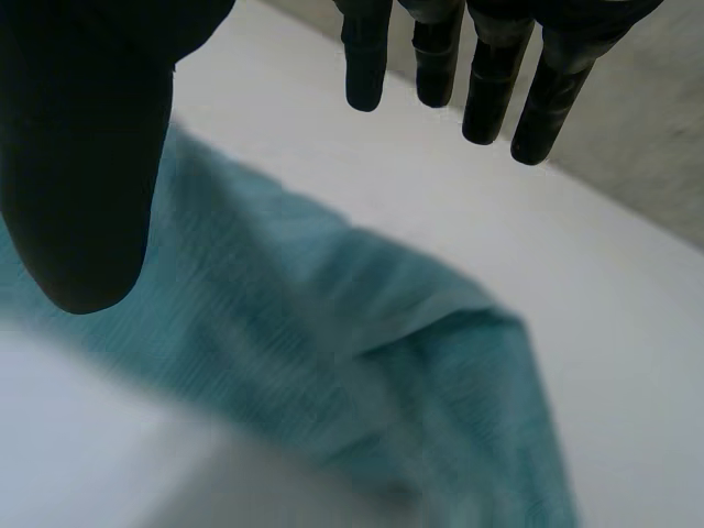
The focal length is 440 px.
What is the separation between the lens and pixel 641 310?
1.383ft

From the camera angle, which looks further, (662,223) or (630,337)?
(662,223)

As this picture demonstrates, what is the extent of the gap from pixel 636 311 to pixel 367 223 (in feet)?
0.902

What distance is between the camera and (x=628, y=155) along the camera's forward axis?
0.568 metres

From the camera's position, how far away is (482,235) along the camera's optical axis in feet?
1.516

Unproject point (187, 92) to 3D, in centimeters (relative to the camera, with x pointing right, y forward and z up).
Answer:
(-18.0, 48.4, 18.8)

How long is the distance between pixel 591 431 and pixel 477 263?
0.570ft

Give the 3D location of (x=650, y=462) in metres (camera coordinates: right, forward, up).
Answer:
(0.213, 0.303, -0.143)

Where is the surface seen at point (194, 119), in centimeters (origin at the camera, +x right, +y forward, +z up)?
(-16.4, 45.9, 15.0)

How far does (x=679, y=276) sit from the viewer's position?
496 mm

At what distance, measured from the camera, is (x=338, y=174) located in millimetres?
470

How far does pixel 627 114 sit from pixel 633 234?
15.4 cm

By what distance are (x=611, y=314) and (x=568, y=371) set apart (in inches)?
3.95

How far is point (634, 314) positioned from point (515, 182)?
0.711 feet

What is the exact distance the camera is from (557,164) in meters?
0.616

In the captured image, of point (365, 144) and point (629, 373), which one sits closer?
point (629, 373)

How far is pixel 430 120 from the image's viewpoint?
60.6cm

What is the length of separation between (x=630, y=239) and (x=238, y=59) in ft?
1.786

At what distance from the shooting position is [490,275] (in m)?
0.415

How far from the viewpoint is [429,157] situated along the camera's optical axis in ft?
1.772

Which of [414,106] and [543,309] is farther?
[414,106]
